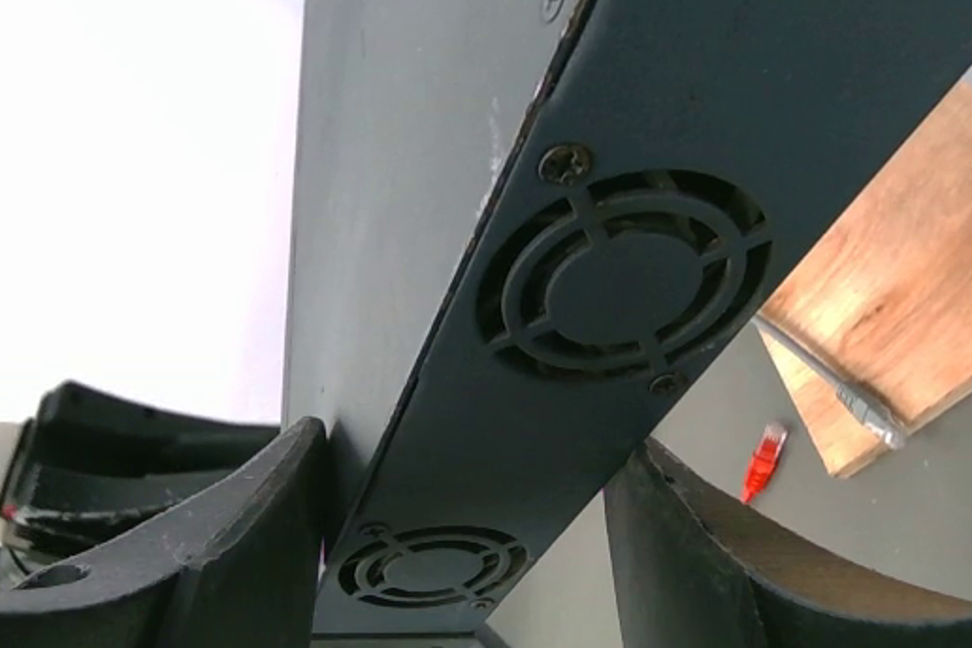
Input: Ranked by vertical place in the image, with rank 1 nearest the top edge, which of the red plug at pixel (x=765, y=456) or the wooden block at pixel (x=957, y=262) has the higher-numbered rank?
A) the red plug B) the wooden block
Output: A
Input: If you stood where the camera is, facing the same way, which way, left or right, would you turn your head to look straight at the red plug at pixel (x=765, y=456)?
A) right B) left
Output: A
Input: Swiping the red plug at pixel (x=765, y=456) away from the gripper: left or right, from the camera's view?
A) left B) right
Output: B
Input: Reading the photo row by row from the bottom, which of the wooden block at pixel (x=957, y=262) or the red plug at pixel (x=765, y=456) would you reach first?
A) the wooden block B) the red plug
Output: B
